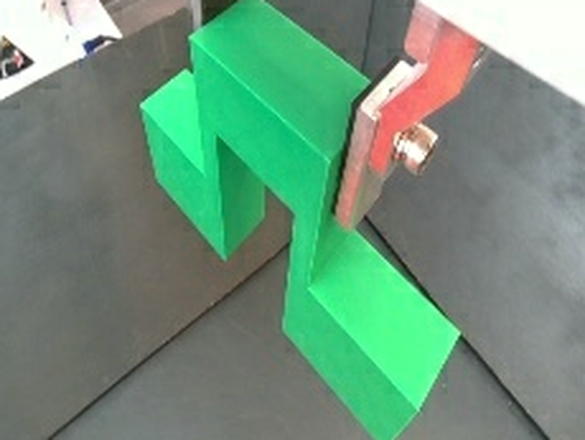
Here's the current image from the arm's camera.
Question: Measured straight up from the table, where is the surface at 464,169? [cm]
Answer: about 7.8cm

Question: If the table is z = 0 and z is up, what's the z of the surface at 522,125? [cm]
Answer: about 11.8cm

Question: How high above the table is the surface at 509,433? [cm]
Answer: about 0.0cm

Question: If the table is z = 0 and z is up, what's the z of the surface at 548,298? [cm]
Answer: about 6.2cm

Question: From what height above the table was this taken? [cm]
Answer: about 37.0cm

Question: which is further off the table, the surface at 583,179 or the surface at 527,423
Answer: the surface at 583,179

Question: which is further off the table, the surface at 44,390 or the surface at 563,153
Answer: the surface at 563,153

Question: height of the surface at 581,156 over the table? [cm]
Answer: about 12.6cm

